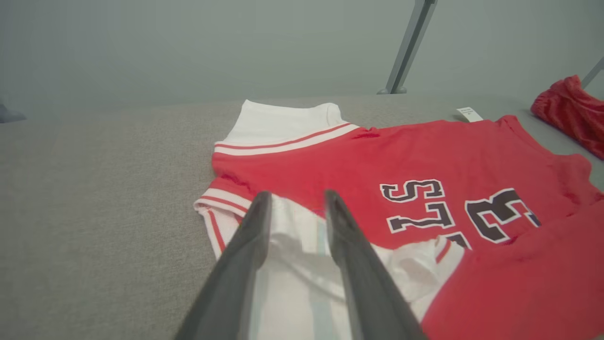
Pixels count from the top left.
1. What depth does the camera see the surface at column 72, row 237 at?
The depth is 151 millimeters.
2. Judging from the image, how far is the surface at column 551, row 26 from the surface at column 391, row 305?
I get 1160 millimeters.
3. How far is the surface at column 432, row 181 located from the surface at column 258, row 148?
Just about 169 millimeters.
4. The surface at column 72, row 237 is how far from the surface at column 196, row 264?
Around 90 millimeters, point to point.
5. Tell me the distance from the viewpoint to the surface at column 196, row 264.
It's roughly 148 millimeters from the lens.
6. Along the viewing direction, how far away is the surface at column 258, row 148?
Somewhere near 227 millimeters.
